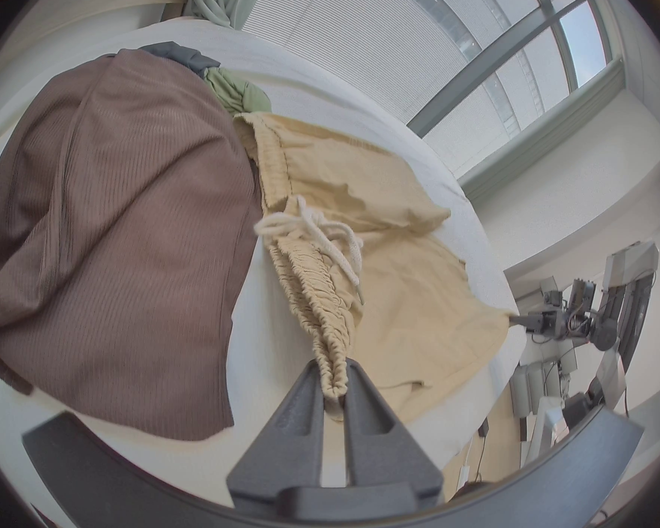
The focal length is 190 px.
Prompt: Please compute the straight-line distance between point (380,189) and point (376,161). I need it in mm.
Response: roughly 117 mm

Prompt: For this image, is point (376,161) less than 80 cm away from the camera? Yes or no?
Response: Yes.

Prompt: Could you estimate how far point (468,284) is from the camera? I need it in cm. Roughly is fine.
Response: Estimated at 40 cm.

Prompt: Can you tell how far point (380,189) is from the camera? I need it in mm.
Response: It's 304 mm away.

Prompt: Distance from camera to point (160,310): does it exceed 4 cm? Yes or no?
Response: Yes.

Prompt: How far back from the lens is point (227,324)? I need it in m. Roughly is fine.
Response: 0.12 m or so.

